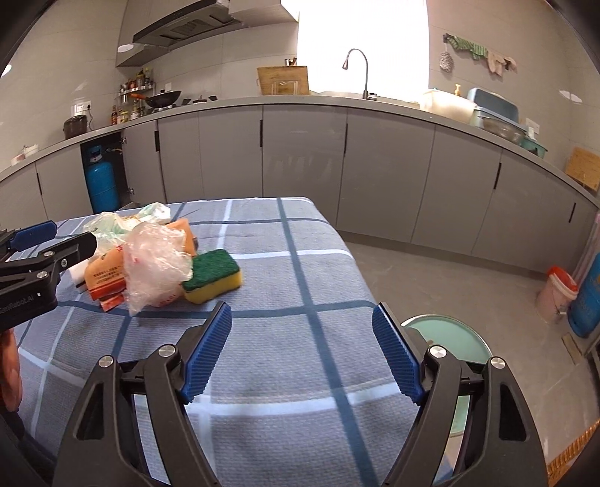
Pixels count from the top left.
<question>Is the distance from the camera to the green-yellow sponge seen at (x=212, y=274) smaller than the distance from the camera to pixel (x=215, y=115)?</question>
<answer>yes</answer>
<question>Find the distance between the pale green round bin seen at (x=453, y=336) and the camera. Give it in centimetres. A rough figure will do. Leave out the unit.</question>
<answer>33</answer>
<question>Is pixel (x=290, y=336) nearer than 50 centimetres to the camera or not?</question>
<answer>yes</answer>
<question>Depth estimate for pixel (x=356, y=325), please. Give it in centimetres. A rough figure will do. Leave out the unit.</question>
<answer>22</answer>
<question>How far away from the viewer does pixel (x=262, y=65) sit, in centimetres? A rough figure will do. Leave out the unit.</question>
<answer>133</answer>
